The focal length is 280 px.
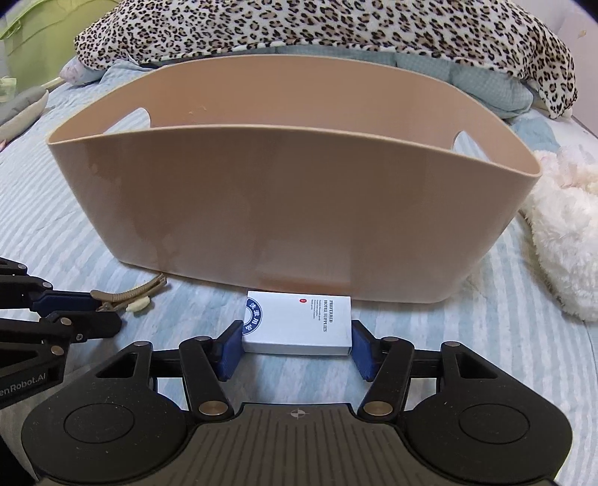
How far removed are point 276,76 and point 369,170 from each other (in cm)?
20.6

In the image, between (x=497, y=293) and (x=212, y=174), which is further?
(x=497, y=293)

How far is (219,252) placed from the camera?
0.14 meters

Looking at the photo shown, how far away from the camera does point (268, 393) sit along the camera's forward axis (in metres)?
0.14

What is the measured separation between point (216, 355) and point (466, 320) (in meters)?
0.17

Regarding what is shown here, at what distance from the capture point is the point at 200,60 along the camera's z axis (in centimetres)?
21.5

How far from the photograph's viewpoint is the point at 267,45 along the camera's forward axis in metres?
0.52

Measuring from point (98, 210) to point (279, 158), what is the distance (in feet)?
0.39

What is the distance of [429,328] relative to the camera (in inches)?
6.58

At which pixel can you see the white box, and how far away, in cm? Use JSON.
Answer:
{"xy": [299, 323], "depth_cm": 12.9}

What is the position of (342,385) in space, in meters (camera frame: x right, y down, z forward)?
(0.025, 0.068, 0.144)

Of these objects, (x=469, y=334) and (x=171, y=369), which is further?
(x=469, y=334)

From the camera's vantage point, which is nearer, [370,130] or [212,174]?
[212,174]

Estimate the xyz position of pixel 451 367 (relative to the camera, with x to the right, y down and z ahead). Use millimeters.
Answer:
(47, 32, 72)

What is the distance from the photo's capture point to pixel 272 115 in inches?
10.17

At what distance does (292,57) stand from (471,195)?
8.60 inches

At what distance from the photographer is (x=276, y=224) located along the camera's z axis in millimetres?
121

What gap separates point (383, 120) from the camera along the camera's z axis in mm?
244
